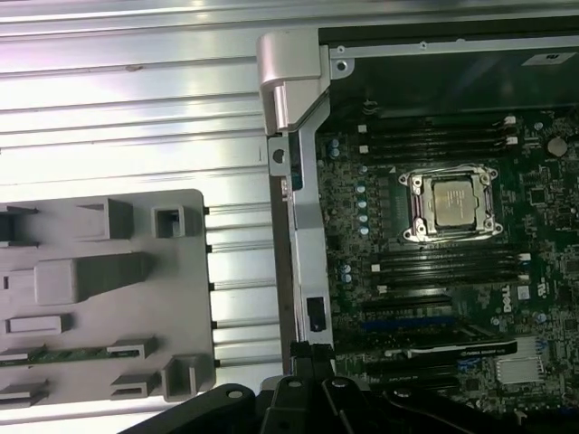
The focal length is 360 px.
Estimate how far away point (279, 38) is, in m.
0.21
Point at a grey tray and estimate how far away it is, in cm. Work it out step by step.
Pixel: (194, 272)
Endpoints: (98, 196), (108, 399)
Size in the image = sqrt((108 - 98)**2 + (399 - 196)**2) = 203 px
Real size ~ 20.6 cm
Distance = focal length * real size / size in the image = 360 * 20.6 / 203 = 36.5 cm
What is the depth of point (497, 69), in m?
0.26
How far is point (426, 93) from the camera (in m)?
0.30
